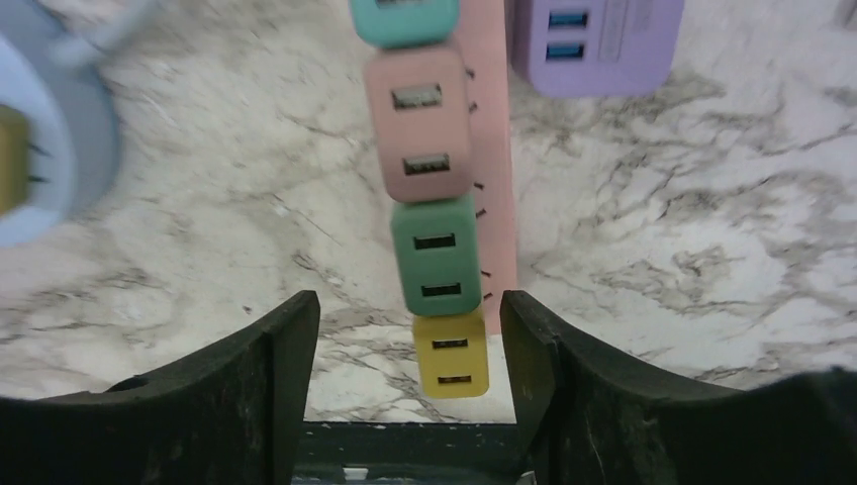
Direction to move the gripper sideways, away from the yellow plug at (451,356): left.
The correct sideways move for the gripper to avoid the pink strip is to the left.
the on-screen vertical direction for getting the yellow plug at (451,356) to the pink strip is up
